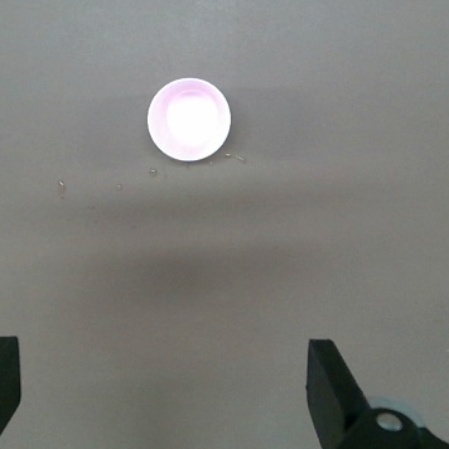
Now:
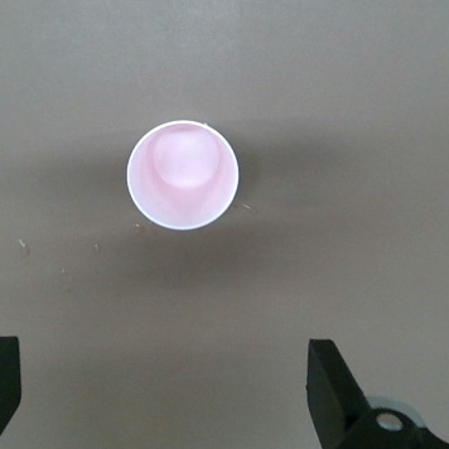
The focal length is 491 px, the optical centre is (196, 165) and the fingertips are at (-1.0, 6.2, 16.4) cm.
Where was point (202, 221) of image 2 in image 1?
[203, 154]
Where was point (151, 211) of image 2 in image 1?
[165, 148]
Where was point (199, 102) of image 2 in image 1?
[204, 73]
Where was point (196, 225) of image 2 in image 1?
[198, 157]
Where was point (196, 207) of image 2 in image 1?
[198, 150]
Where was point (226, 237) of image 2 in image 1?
[221, 182]
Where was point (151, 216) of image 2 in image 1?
[164, 150]
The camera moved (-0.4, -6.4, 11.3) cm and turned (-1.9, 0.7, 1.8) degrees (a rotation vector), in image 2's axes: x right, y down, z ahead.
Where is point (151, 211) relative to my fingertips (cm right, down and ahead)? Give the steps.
Same point in image 1: (165, 148)
Lens distortion: small
Without the rotation = (165, 148) rotated by (1.9, -0.7, -1.8) degrees = (158, 133)
Shift in y = 133 - 211 = -78 px
Pixels from centre = 133 - 165 = -32 px
Depth = (focal length * move down - pixels from centre * move ahead) / shift = (491 * (-6.4) - (-32) * 11.3) / (-78) = (-3142.4 - (-361.6)) / (-78) = -2780.8 / (-78) = 35.7 cm
Right of the camera = (x - centre x) * depth / focal length = (151 - 196) * 35.7 / 491 = -3.3 cm
Down from the camera = (y - centre y) * depth / focal length = (211 - 165) * 35.7 / 491 = 3.3 cm
Offset = (right, down, depth) - fingertips = (-3.3, 3.3, 35.7) - (-1.0, 6.2, 16.4) = (-2.3, -2.9, 19.3) cm
Between the fingers? no
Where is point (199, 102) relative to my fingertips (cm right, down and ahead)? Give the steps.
Same point in image 1: (204, 73)
Lens distortion: small
Without the rotation = (204, 73) rotated by (1.9, -0.7, -1.8) degrees = (195, 56)
Shift in y = 56 - 102 = -46 px
Pixels from centre = 56 - 165 = -109 px
Depth = (focal length * move down - pixels from centre * move ahead) / shift = (491 * (-6.4) - (-109) * 11.3) / (-46) = (-3142.4 - (-1231.7)) / (-46) = -1910.7 / (-46) = 41.5 cm
Right of the camera = (x - centre x) * depth / focal length = (199 - 196) * 41.5 / 491 = 0.3 cm
Down from the camera = (y - centre y) * depth / focal length = (102 - 165) * 41.5 / 491 = -5.3 cm
Offset = (right, down, depth) - fingertips = (0.3, -5.3, 41.5) - (-1.0, 6.2, 16.4) = (1.3, -11.5, 25.1) cm
Between the fingers? no
